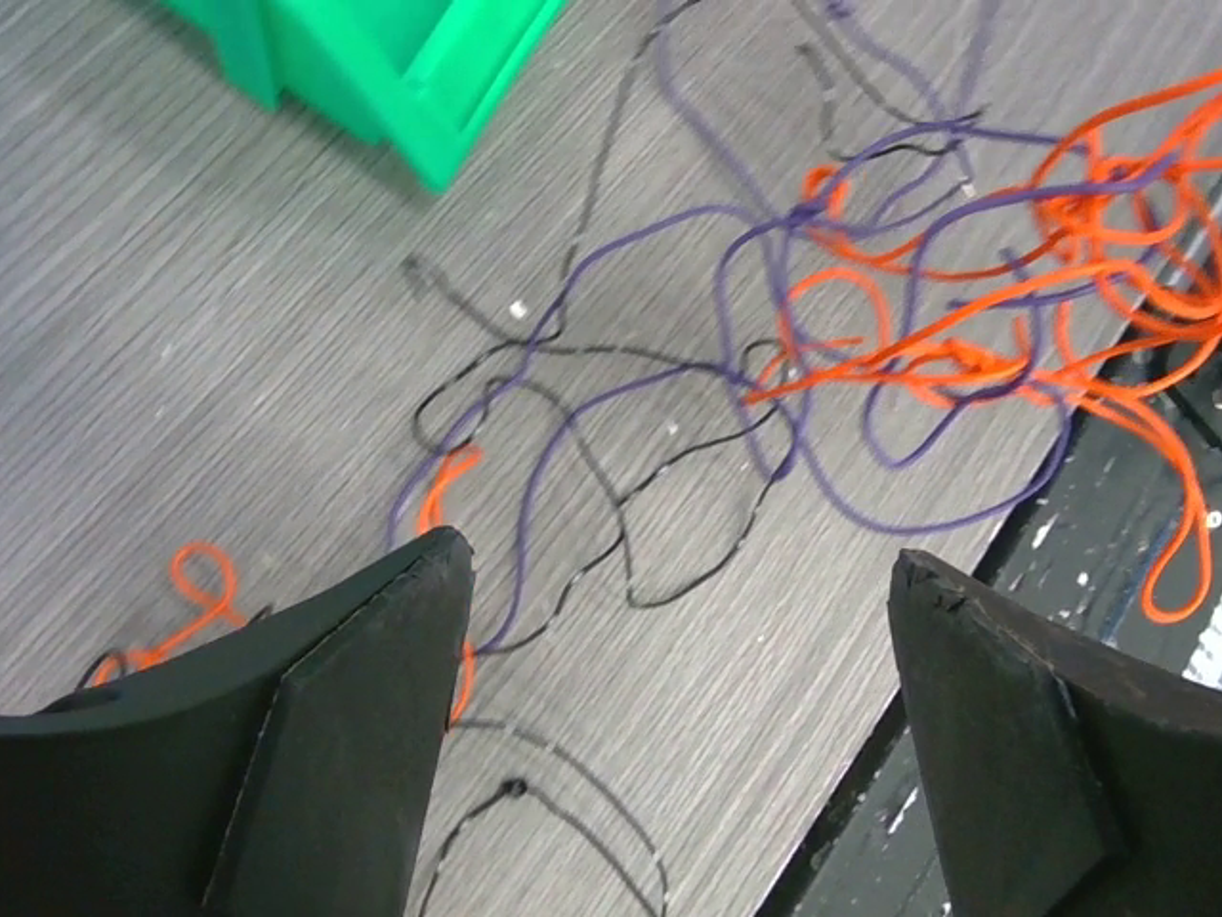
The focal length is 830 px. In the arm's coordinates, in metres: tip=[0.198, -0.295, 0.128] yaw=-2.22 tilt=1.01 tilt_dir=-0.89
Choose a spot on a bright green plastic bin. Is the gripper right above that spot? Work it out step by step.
Bright green plastic bin: at (434, 96)
Going straight down, the gripper lands at: (548, 550)
Offset right in the picture ≈ -0.040 m
Offset up in the picture ≈ 0.116 m
Picture right, in the arm's axes = (cos(yaw), sin(yaw)) = (cos(-2.22), sin(-2.22)) = (-0.605, -0.797)
Picture up, in the arm's axes = (-sin(yaw), cos(yaw)) = (0.797, -0.605)
Move = offset right × picture right + offset up × picture up = -0.040 × (-0.605, -0.797) + 0.116 × (0.797, -0.605) = (0.117, -0.038) m
Target = tip + move = (0.198, -0.295) + (0.117, -0.038) = (0.315, -0.333) m
Length of the move = √(0.117² + (-0.038)²) = 0.123 m
Lined up (within 0.02 m)? 0.123 ≥ 0.02, so no
